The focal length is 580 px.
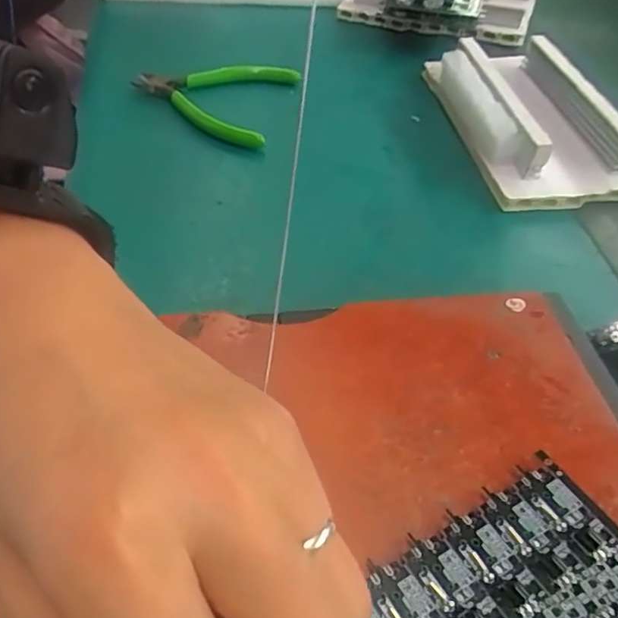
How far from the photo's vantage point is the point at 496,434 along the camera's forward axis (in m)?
0.213

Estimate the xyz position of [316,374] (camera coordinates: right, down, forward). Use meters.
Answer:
(0.003, 0.026, 0.223)

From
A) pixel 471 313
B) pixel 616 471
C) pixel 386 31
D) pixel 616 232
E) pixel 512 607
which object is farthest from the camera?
pixel 386 31

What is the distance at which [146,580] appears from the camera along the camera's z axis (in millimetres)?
95

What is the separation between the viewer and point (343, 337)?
0.778 ft

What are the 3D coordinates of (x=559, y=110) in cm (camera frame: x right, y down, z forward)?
(16.4, -13.0, 40.2)

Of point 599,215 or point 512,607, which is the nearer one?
point 512,607

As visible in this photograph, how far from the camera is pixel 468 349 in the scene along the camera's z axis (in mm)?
239

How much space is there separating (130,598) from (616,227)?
13.97 inches

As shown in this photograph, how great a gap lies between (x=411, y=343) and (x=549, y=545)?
0.292ft

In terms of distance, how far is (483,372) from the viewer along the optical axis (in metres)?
0.232

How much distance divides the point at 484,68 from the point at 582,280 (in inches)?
6.49

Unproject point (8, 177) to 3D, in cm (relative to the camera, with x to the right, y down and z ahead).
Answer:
(-8.8, -3.8, 16.8)

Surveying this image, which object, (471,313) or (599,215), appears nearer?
(471,313)

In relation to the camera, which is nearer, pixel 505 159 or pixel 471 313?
pixel 471 313

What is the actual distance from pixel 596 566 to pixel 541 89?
13.45 inches

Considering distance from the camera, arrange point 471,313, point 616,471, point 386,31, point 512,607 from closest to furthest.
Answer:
point 512,607 → point 616,471 → point 471,313 → point 386,31

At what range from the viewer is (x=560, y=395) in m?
0.226

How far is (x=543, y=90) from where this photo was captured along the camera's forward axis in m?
0.418

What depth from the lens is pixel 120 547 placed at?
0.312 feet

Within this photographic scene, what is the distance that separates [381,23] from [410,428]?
1.381ft

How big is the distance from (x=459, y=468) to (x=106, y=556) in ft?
0.455

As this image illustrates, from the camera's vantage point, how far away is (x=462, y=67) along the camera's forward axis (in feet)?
1.340
